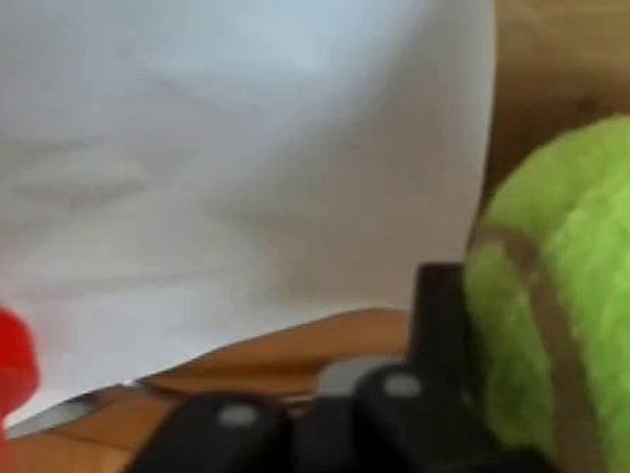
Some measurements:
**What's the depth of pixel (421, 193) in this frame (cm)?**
19.2 cm

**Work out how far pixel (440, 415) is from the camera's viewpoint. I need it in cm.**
11.5 cm

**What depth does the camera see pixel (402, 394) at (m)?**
0.120 m

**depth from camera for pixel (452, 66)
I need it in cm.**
15.6 cm

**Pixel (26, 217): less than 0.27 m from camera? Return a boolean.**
true

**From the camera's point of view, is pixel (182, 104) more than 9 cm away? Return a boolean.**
true

